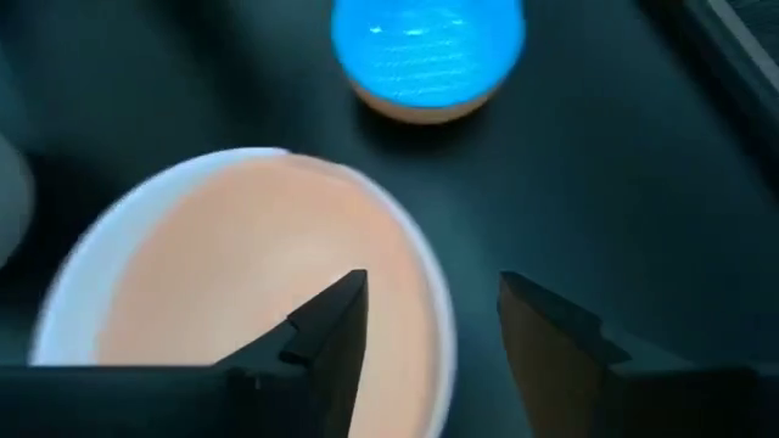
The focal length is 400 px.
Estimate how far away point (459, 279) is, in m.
0.247
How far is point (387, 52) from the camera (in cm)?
24.6
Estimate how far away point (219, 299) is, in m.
0.224
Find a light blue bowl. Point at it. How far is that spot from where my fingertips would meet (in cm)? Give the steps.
Where the fingertips would meet: at (428, 288), depth ≈ 10.9 cm
Light blue bowl: at (426, 50), depth ≈ 24.6 cm
Forward = object depth − fingertip depth = 24.6 − 10.9 = 13.7 cm
Right of the fingertips ≈ 1.2 cm
Down from the fingertips ≈ -12.5 cm
Distance = √(forward² + right² + down²) = √(13.7² + 1.2² + (-12.5)²) = 18.6 cm
